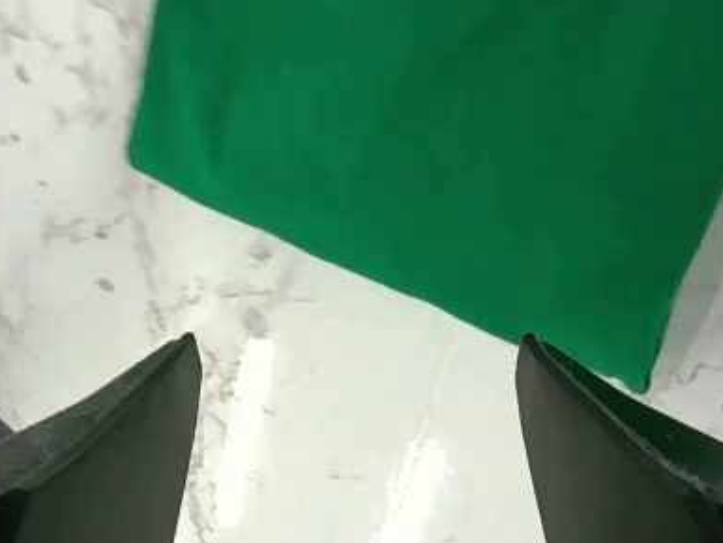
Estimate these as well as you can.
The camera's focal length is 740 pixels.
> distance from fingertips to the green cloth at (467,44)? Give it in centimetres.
It measures 9.5 centimetres.
